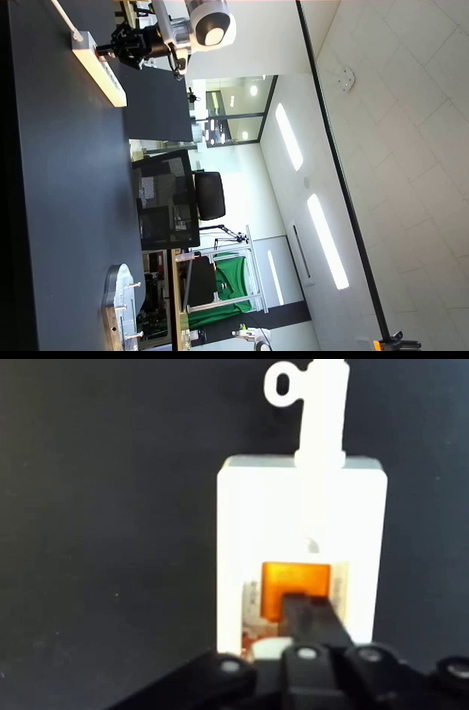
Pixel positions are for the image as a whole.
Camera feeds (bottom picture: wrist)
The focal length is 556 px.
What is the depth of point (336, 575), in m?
0.173
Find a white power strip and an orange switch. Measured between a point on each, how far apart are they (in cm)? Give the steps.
White power strip: at (261, 511), depth ≈ 17.1 cm
Orange switch: at (294, 580), depth ≈ 17.4 cm
Difference in the image plane ≈ 2.3 cm
Depth difference = 17.4 - 17.1 = 0.3 cm
Straight-line distance = √(difference in the image plane² + depth difference²) = √(2.3² + 0.3²) = 2.3 cm
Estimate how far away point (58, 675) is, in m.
0.245
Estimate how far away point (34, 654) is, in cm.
24.4
